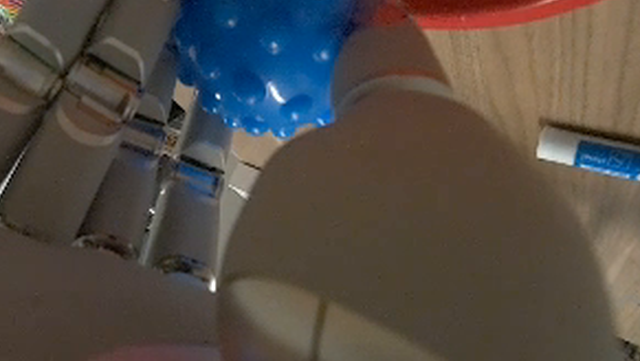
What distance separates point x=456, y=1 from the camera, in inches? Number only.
6.8
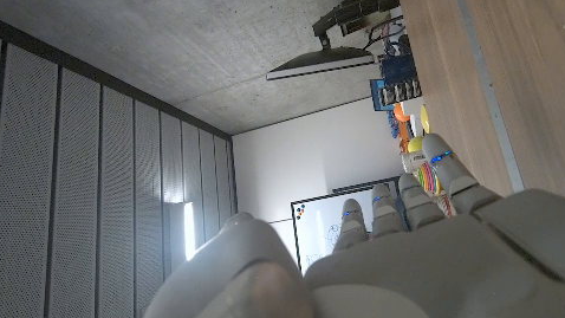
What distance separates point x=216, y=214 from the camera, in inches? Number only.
92.3
